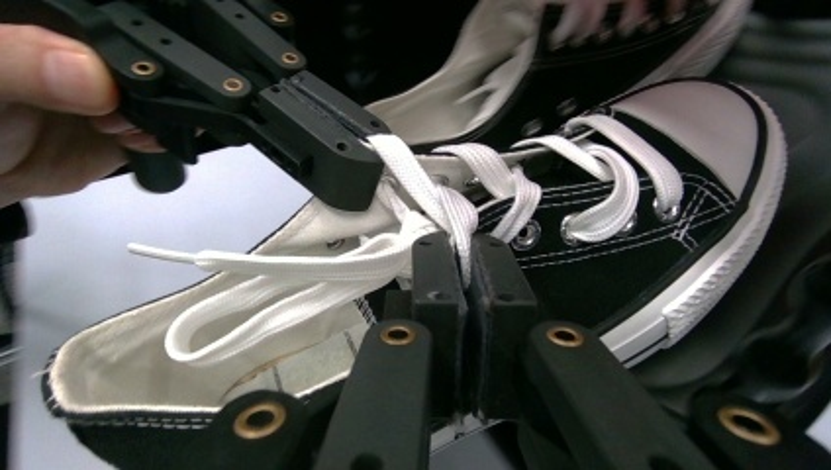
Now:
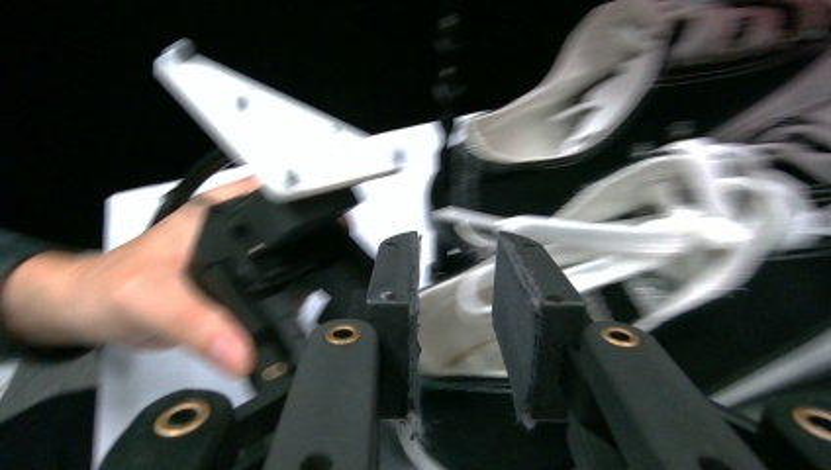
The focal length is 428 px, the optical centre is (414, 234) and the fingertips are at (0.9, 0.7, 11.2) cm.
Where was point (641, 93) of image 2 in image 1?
[521, 75]
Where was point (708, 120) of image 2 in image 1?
[595, 95]
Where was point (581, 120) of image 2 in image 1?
[483, 102]
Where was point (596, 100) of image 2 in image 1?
[492, 83]
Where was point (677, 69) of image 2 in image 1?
[563, 50]
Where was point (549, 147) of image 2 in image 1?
[458, 129]
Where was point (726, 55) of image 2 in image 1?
[603, 38]
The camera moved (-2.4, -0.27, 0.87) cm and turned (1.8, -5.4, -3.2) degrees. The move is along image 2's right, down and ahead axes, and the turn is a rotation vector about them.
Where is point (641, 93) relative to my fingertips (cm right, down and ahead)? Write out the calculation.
Same point in image 1: (521, 75)
Lens distortion: small
With the camera's turn undone = (521, 75) rotated by (-1.8, 5.4, 3.2) degrees = (572, 93)
Disparity in x = 572 - 641 = -69 px
Pixels from centre = 572 - 414 = 158 px
Depth = (focal length * move right - pixels from centre * move ahead) / disparity = (428 * (-2.4) - 158 * 0.87) / (-69) = (-1027.2 - 137.46) / (-69) = -1164.66 / (-69) = 16.9 cm
Right of the camera = (x - centre x) * depth / focal length = (641 - 414) * 16.9 / 428 = 9.0 cm
Down from the camera = (y - centre y) * depth / focal length = (93 - 234) * 16.9 / 428 = -5.6 cm
From the fingertips = (right, down, depth) - fingertips = (9.0, -5.6, 16.9) - (0.9, 0.7, 11.2) = (8.1, -6.3, 5.7) cm
Between the fingers? no
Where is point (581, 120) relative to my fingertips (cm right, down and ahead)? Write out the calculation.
Same point in image 1: (483, 102)
Lens distortion: small
With the camera's turn undone = (483, 102) rotated by (-1.8, 5.4, 3.2) degrees = (531, 119)
Disparity in x = 531 - 581 = -50 px
Pixels from centre = 531 - 414 = 117 px
Depth = (focal length * move right - pixels from centre * move ahead) / disparity = (428 * (-2.4) - 117 * 0.87) / (-50) = (-1027.2 - 101.79) / (-50) = -1128.99 / (-50) = 22.6 cm
Right of the camera = (x - centre x) * depth / focal length = (581 - 414) * 22.6 / 428 = 8.8 cm
Down from the camera = (y - centre y) * depth / focal length = (120 - 234) * 22.6 / 428 = -6.0 cm
From the fingertips = (right, down, depth) - fingertips = (8.8, -6.0, 22.6) - (0.9, 0.7, 11.2) = (7.9, -6.7, 11.4) cm
Between the fingers? no
